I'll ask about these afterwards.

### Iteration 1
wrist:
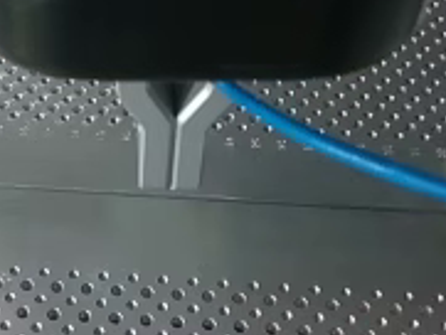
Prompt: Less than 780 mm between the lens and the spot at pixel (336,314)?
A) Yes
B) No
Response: A) Yes

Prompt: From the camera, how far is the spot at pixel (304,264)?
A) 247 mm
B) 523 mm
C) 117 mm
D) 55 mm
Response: B) 523 mm


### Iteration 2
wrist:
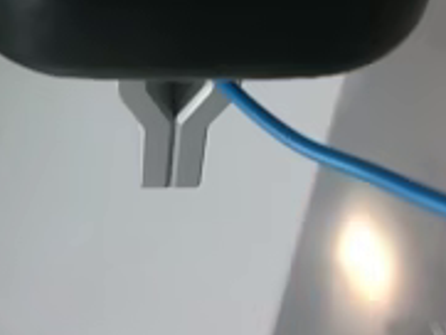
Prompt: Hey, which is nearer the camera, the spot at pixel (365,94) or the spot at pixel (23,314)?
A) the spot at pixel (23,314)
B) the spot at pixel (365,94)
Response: B) the spot at pixel (365,94)

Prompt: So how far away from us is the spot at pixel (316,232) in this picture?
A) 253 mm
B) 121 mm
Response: A) 253 mm


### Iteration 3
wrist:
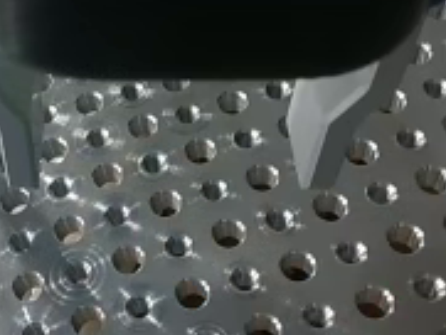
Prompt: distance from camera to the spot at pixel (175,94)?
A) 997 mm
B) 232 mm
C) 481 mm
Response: B) 232 mm

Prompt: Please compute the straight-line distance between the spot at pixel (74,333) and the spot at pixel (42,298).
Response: 14 mm

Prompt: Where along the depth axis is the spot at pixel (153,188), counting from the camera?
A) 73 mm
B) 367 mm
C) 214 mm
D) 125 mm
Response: C) 214 mm

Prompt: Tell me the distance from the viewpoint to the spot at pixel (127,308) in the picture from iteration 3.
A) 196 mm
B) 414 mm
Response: A) 196 mm

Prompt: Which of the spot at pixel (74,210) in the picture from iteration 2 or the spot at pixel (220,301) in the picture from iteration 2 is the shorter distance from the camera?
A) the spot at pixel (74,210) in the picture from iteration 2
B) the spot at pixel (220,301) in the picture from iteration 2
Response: B) the spot at pixel (220,301) in the picture from iteration 2

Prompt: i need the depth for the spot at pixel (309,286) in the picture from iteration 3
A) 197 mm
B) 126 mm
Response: A) 197 mm

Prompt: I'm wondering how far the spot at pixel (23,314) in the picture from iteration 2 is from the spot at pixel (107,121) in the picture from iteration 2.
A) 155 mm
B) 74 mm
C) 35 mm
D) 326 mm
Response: D) 326 mm

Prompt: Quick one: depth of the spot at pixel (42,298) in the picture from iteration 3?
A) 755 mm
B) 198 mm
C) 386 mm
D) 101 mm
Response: B) 198 mm

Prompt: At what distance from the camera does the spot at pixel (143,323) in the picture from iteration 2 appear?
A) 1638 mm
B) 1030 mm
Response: B) 1030 mm

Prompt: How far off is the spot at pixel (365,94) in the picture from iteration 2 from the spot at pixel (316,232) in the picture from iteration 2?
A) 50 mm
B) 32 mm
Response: A) 50 mm

